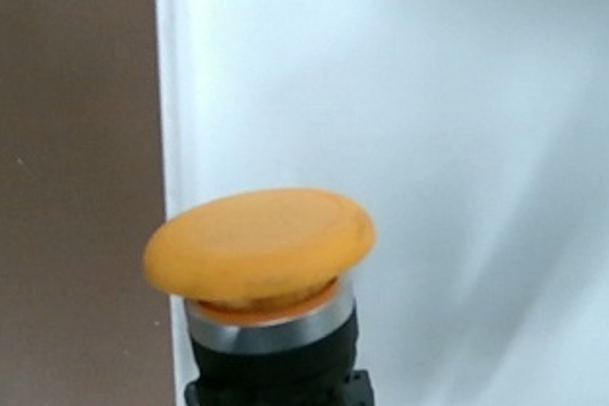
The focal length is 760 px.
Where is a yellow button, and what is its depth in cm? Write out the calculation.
Position in the image: (259, 252)
Opposite edges: (145, 270), (373, 232)
Span in pixels = √((373 − 145)² + (270 − 232)²) = 231 px
True span ≈ 3.9 cm
Distance from the camera = focal length × true span ÷ span in pixels = 760 × 3.9 ÷ 231 = 12.8 cm
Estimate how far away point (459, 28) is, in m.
0.28
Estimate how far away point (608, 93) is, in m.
0.29
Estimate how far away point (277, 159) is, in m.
0.29
